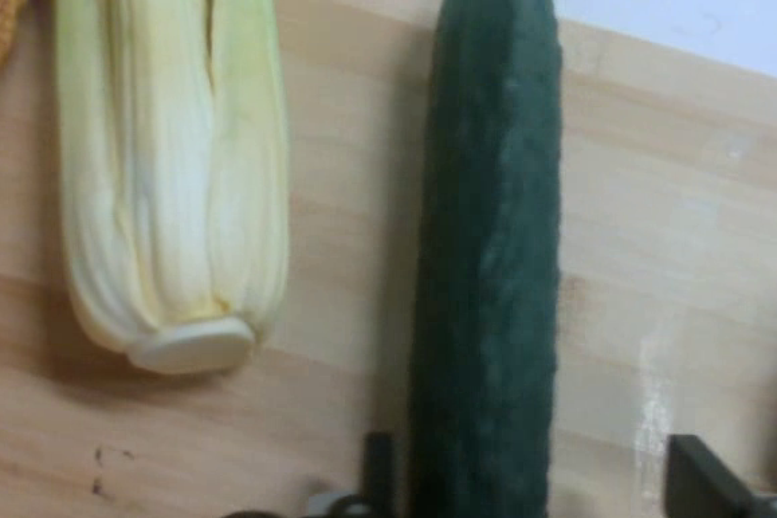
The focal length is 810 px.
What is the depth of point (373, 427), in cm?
22.4
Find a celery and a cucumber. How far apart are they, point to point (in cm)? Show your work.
Celery: at (173, 176), depth ≈ 19.5 cm
Cucumber: at (489, 282), depth ≈ 19.5 cm
Offset in the image plane ≈ 8.0 cm
Depth offset = 19.5 − 19.5 = 0.0 cm
Straight-line distance = √(offset in the image plane² + depth offset²) = √(8.0² + 0.0²) = 8.0 cm
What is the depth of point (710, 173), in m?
0.261
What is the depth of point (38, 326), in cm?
22.3
